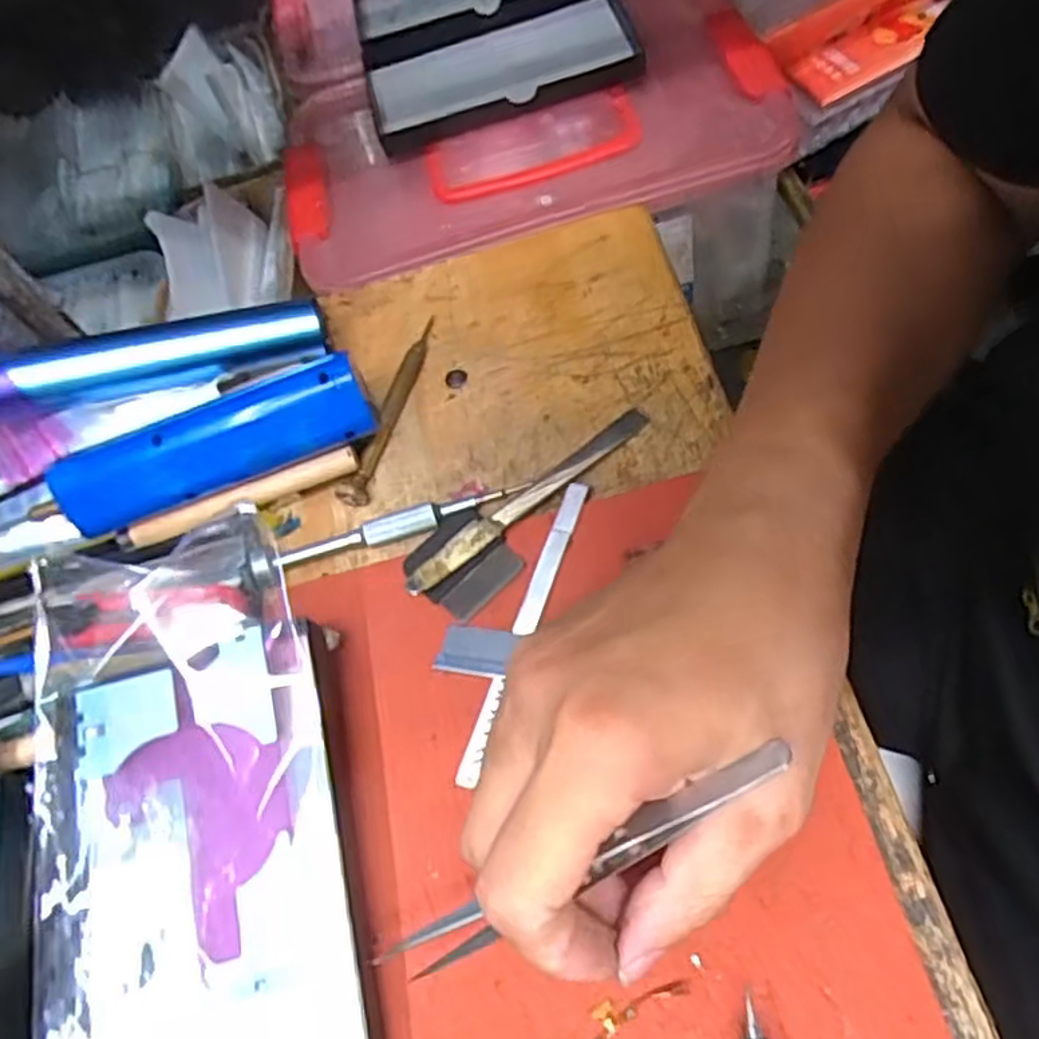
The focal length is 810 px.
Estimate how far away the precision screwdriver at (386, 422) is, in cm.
37.7
